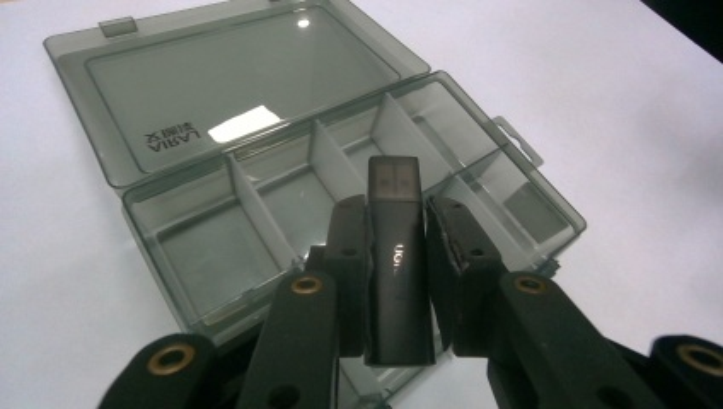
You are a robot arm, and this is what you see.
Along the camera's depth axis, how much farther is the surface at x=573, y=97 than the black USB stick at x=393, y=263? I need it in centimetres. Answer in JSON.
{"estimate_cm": 23.0}
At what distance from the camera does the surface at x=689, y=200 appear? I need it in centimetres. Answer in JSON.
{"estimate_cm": 29.6}
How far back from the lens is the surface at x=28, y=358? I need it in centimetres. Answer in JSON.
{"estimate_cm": 15.6}
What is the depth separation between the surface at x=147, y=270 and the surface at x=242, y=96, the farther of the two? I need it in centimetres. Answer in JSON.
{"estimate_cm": 6.1}
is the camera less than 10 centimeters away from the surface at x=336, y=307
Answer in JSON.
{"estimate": true}
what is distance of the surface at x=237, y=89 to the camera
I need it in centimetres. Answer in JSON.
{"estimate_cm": 24.5}
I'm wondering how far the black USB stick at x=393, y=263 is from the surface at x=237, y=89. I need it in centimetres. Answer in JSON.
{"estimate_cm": 19.9}
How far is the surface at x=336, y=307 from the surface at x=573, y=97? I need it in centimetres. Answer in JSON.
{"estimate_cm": 34.1}
